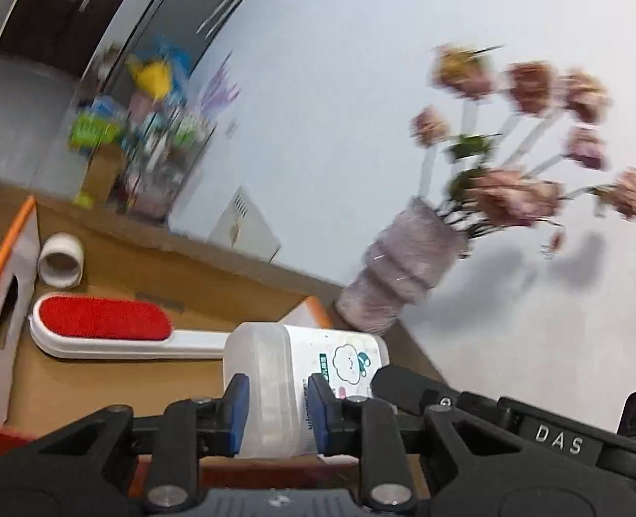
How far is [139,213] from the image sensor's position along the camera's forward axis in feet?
6.321

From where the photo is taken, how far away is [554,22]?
2.333 ft

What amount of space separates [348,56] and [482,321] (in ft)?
3.466

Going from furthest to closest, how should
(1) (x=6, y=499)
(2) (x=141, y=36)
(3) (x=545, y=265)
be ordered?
(2) (x=141, y=36), (3) (x=545, y=265), (1) (x=6, y=499)

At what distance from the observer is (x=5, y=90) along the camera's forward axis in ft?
7.138

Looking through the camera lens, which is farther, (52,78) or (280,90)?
(52,78)

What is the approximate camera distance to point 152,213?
197.4 centimetres

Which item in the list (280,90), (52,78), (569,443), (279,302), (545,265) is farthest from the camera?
(52,78)

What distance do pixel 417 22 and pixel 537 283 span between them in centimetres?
92.6

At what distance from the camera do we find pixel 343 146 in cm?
117.9

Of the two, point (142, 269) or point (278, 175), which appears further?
point (278, 175)

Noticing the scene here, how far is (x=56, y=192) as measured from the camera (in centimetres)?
165.8

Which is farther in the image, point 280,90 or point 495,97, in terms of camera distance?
point 280,90

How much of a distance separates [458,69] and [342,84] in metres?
1.025

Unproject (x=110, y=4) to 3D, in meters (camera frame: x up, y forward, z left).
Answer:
(2.865, 3.057, 2.149)

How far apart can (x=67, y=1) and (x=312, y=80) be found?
11.866ft

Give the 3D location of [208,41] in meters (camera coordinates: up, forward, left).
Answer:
(1.635, 2.441, 0.764)

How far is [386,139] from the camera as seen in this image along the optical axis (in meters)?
1.057

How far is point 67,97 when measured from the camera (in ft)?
9.303

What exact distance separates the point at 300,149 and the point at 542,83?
102.9cm

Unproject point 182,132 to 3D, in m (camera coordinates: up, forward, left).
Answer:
(0.619, 1.706, 0.643)

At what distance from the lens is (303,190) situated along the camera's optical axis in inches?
49.29

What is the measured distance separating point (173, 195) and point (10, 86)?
7.335ft
